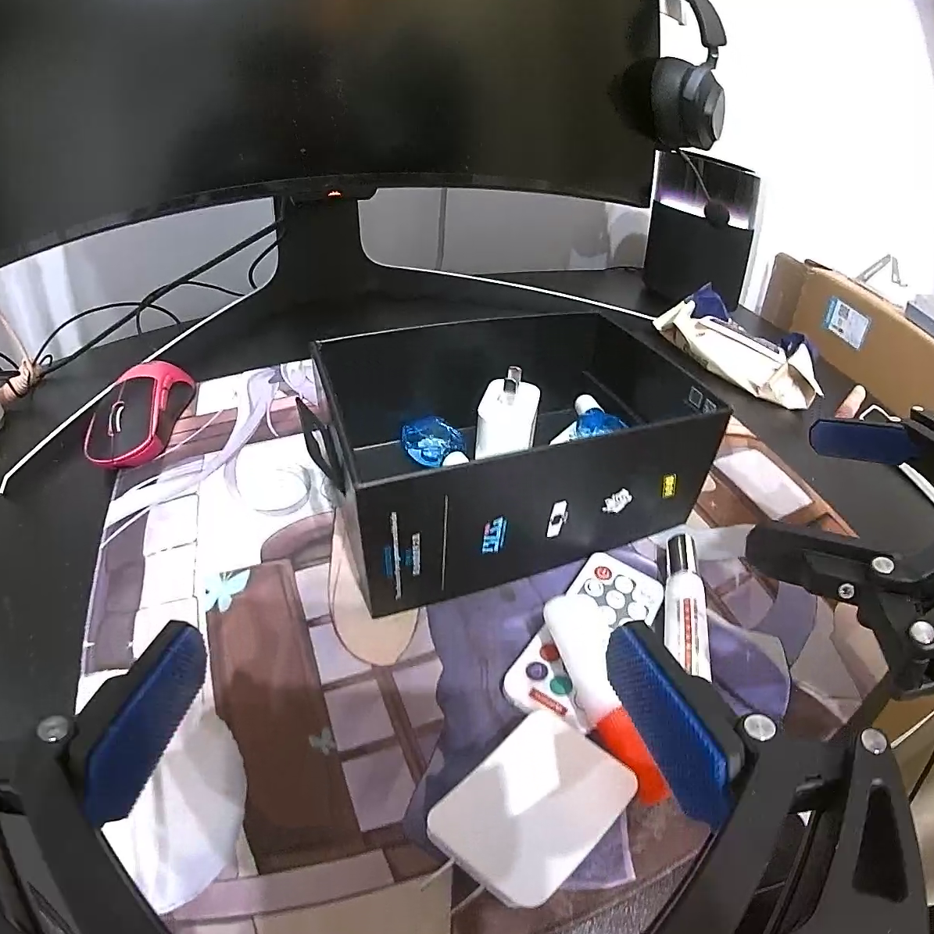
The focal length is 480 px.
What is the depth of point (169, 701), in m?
0.086
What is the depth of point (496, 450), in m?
0.230
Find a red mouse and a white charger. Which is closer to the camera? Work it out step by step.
Red mouse: pixel (137, 419), depth: about 26.7 cm
White charger: pixel (508, 415), depth: about 22.3 cm
Depths: 22.3 < 26.7
Closer: white charger
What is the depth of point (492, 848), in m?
0.104
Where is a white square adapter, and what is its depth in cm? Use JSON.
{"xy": [531, 806], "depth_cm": 11.3}
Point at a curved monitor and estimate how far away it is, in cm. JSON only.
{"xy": [301, 83], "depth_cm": 23.5}
